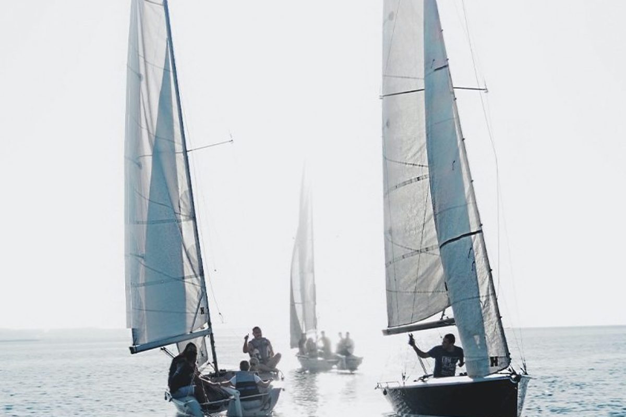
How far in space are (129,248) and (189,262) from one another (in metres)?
1.93

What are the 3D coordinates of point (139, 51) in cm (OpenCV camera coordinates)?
(-558, -504, 2764)

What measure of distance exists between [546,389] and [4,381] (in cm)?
3124

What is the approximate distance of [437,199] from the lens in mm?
23000

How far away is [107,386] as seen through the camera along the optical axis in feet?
147

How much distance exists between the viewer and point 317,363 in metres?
48.2

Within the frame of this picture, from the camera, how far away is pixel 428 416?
2277cm

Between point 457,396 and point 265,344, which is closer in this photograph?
point 457,396

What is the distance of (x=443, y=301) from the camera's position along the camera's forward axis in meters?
25.8

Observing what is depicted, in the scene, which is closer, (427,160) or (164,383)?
(427,160)

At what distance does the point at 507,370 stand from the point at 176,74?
45.7ft

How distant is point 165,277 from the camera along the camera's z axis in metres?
26.4

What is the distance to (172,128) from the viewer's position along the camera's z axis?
2742 cm

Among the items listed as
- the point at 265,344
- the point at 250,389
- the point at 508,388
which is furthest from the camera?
the point at 265,344

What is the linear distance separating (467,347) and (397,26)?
1074cm

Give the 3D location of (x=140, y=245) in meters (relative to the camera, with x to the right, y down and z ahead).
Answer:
(-5.36, 1.16, 26.66)

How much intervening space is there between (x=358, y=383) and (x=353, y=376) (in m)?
5.26

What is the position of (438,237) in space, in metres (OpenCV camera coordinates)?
(3.36, 0.79, 22.94)

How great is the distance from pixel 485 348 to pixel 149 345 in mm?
10185

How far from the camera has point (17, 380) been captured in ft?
171

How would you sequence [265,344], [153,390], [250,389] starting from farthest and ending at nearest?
[153,390] → [265,344] → [250,389]

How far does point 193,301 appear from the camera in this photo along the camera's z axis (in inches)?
1045

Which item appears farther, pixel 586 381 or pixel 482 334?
pixel 586 381
